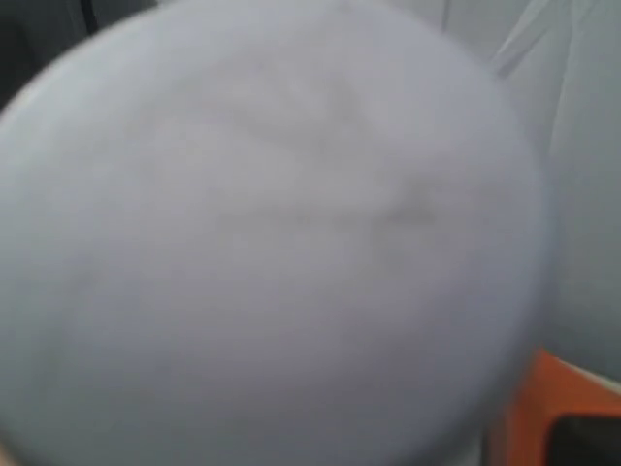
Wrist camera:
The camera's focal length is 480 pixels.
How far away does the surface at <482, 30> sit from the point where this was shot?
50.8 cm.

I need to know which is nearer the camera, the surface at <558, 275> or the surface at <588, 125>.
The surface at <588, 125>.

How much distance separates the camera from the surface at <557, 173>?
52.7 cm.

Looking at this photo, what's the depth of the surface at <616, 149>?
48.1 cm.

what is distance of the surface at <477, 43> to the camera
51.5 cm.

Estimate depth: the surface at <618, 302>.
55.0 cm.

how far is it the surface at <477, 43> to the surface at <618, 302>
33.3 cm.

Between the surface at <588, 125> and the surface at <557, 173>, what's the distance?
6.1 cm.

